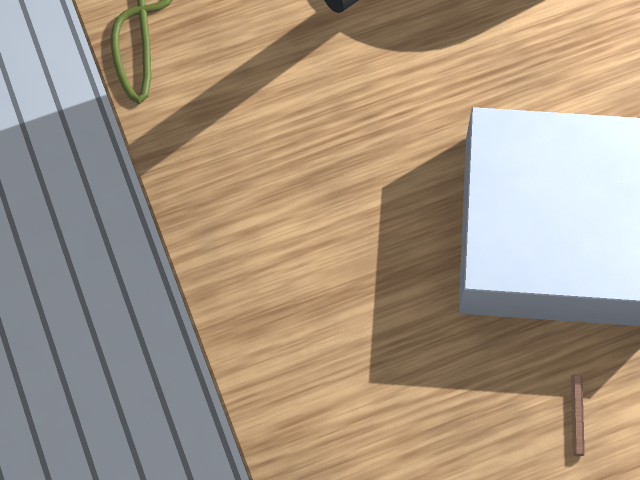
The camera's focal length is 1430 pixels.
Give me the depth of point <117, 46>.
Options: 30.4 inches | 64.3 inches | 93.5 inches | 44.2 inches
44.2 inches
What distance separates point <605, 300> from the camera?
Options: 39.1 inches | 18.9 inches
39.1 inches
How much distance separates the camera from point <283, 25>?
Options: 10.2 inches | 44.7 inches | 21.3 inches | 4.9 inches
44.7 inches
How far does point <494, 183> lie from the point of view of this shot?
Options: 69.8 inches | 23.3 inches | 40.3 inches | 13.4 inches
40.3 inches
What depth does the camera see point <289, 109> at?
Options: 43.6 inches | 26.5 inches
43.6 inches
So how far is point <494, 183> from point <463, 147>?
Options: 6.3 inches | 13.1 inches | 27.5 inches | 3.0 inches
3.0 inches
